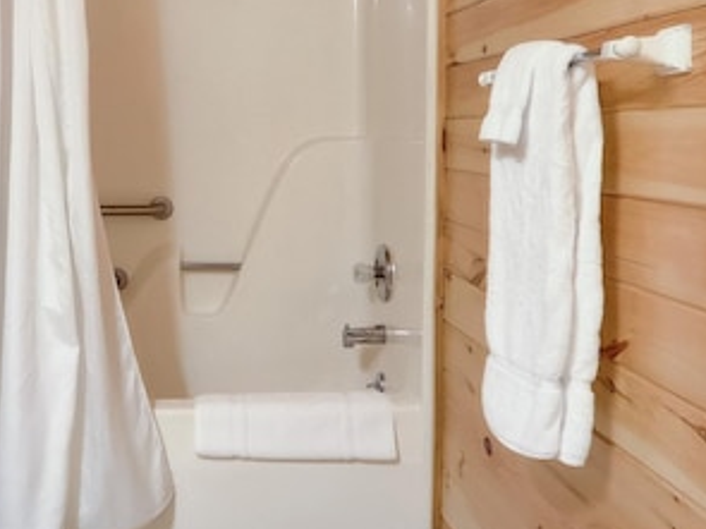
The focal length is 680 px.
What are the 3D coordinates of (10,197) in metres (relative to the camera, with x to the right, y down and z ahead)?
(-0.71, -0.13, 1.28)

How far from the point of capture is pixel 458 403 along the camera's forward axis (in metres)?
1.67

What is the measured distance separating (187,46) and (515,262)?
1424 millimetres

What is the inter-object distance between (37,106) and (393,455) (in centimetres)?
115

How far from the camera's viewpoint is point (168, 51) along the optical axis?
81.5 inches

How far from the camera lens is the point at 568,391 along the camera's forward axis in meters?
1.06

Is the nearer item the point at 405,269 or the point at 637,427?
the point at 637,427

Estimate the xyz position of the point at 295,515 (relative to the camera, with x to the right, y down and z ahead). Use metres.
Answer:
(-0.15, 0.59, 1.71)

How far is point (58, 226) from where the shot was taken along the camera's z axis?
1317 millimetres

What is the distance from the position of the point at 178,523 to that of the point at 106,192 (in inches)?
39.9

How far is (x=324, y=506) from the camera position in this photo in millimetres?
1722

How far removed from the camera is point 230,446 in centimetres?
162

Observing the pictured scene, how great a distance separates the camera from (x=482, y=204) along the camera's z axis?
148 cm

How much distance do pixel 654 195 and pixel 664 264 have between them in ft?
0.29

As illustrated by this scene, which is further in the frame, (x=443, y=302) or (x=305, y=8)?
(x=305, y=8)

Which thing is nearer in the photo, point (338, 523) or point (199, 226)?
point (338, 523)

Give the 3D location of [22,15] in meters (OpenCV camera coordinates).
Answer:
(-0.68, -0.51, 1.24)

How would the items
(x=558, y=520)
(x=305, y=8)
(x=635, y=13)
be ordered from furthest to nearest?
(x=305, y=8) → (x=558, y=520) → (x=635, y=13)

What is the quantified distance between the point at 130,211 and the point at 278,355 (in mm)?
658

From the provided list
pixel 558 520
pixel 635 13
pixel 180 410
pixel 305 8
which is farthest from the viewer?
pixel 305 8

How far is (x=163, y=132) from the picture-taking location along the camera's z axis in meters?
2.10

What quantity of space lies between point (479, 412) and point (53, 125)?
1.07 meters

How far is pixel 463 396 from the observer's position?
5.37ft
